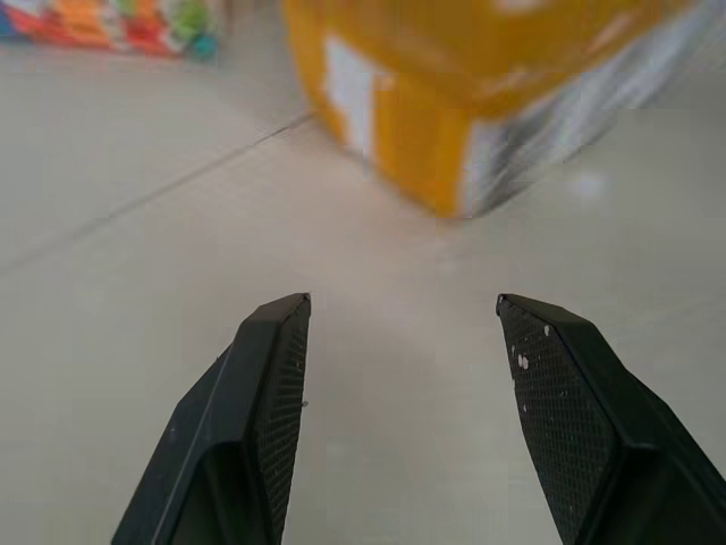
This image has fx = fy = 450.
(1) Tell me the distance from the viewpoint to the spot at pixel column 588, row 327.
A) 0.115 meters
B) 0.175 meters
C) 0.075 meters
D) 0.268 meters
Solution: C
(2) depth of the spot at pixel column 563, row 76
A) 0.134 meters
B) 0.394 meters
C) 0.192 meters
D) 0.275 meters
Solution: C
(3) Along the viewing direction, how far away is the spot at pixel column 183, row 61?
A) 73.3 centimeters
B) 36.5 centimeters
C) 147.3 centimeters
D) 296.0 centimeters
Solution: B
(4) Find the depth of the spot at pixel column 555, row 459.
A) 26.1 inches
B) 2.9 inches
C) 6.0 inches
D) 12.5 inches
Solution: B
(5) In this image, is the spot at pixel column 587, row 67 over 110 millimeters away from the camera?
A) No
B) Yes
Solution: B
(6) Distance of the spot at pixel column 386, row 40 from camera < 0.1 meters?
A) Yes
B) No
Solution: B
